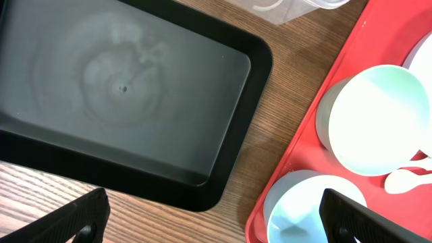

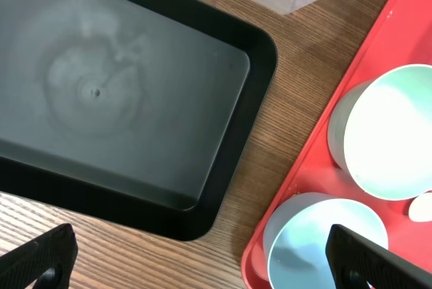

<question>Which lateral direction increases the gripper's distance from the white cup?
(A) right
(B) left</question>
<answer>B</answer>
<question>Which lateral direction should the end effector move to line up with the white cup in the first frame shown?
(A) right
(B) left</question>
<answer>A</answer>
